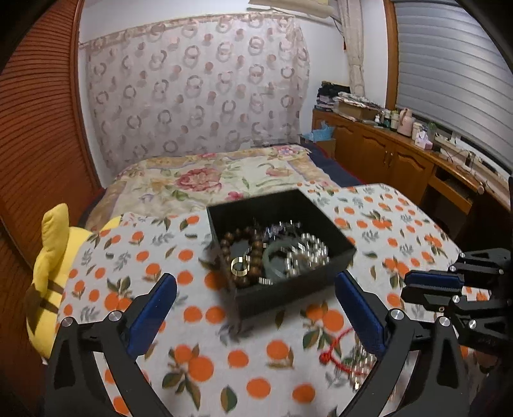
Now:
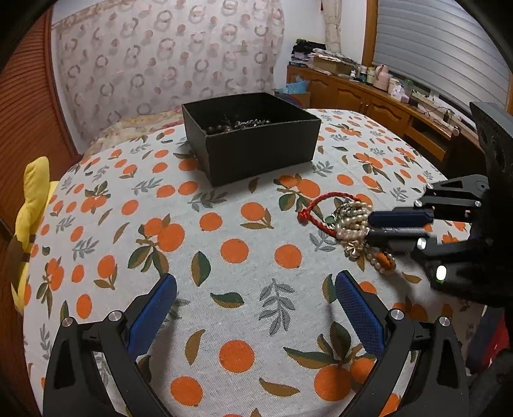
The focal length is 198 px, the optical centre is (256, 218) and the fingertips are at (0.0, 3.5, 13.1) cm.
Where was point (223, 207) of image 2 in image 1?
[250, 344]
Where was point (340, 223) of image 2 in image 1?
[356, 365]
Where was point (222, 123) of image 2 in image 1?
[250, 227]
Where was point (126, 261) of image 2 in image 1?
[160, 380]
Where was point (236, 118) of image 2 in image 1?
[265, 218]
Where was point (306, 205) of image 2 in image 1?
[328, 342]
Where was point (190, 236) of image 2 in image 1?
[219, 371]
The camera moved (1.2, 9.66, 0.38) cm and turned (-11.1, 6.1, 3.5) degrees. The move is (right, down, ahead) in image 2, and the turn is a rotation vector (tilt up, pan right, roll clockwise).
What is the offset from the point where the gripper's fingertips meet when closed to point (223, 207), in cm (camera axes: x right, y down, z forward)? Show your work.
Match in image 1: (250, 344)
Lens distortion: too large to triangulate
Depth by eye ≈ 17.4 cm
Right of the camera = (x − centre x) × depth ÷ focal length = (223 − 256) × 17.4 ÷ 198 = -2.9 cm
Down from the camera = (y − centre y) × depth ÷ focal length = (207 − 218) × 17.4 ÷ 198 = -1.0 cm
Offset = (right, down, depth) − fingertips = (-2.9, -1.0, 17.4) − (0.0, 3.5, 13.1) = (-2.9, -4.5, 4.3) cm
Would the fingertips close on that exact spot? no
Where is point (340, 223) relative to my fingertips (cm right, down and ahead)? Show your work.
Match in image 1: (356, 365)
Lens distortion: too large to triangulate
Depth by eye ≈ 15.9 cm
Right of the camera ≈ 7.2 cm
Down from the camera ≈ 0.4 cm
Offset = (right, down, depth) − fingertips = (7.2, 0.4, 15.9) − (0.0, 3.5, 13.1) = (7.2, -3.1, 2.8) cm
Would the fingertips close on that exact spot? no
